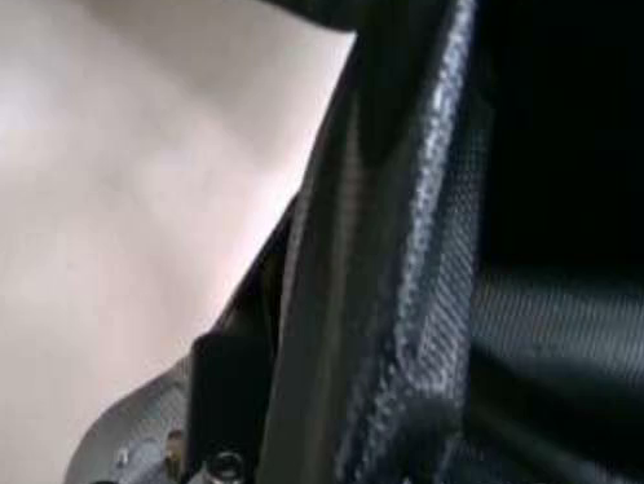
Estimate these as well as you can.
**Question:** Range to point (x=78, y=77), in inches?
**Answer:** 11.8 in

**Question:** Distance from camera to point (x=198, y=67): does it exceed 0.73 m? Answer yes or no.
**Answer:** no

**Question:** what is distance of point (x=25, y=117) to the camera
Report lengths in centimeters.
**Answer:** 29.2 cm

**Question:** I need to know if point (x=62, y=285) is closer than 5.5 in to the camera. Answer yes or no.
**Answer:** no

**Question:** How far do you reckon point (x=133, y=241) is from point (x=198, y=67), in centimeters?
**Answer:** 8.5 cm

